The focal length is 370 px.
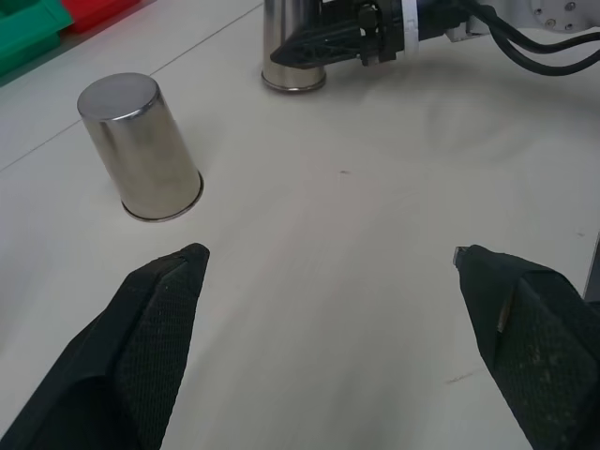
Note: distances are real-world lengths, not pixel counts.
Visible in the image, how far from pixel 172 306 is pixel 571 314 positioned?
7.4 cm

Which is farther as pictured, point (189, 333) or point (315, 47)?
point (315, 47)

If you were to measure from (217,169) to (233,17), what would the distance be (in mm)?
249

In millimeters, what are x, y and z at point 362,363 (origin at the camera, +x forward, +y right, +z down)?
(198, 33, 74)

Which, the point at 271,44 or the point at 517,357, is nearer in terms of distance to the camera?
the point at 517,357

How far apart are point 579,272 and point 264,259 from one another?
0.638 feet

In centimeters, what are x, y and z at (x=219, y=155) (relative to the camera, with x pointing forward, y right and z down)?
(29.8, -6.5, -5.7)

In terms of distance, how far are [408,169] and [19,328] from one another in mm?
278

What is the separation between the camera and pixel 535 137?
29.3 cm

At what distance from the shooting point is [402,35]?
0.27 metres

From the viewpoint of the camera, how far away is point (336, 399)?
7.44 inches

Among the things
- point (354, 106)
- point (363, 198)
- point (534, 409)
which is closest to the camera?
point (534, 409)

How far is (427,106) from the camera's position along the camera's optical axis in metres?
0.32

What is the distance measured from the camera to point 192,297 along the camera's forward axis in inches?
3.56

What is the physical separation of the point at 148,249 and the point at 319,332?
12.9 centimetres

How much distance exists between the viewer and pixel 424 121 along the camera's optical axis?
12.09 inches

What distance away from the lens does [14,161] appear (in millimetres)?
306

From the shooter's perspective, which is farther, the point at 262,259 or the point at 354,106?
the point at 354,106

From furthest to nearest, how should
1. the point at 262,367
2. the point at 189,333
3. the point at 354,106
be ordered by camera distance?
the point at 354,106
the point at 262,367
the point at 189,333

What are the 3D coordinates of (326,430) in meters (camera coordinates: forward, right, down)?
(0.181, 0.013, 0.101)

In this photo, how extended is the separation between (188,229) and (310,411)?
144mm

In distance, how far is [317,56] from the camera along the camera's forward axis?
0.30m

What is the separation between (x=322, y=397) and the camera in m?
0.19
